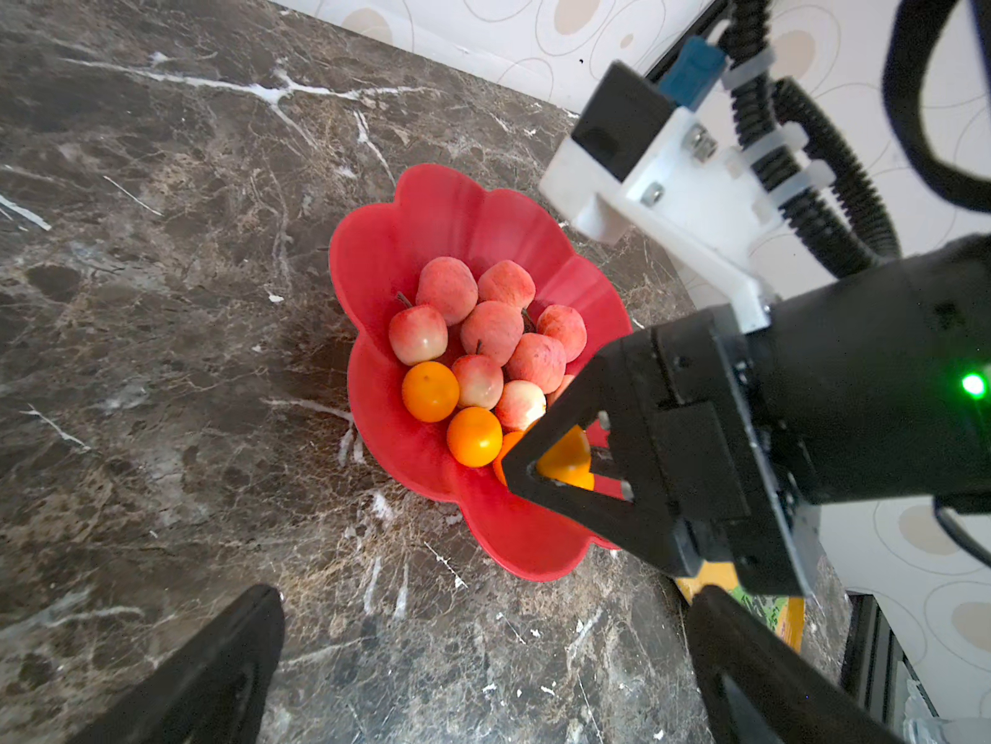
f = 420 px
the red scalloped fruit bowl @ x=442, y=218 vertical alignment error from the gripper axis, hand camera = 4.6 cm up.
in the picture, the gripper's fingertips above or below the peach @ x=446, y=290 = Below.
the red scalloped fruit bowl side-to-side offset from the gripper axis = 2.9 cm left.
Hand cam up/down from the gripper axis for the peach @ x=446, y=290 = Up.
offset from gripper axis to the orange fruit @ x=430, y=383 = 3.0 cm left and 2.3 cm down.
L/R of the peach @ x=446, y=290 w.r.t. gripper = Left.
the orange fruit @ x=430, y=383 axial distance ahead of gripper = 14.3 cm.
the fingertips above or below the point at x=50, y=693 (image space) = Above.
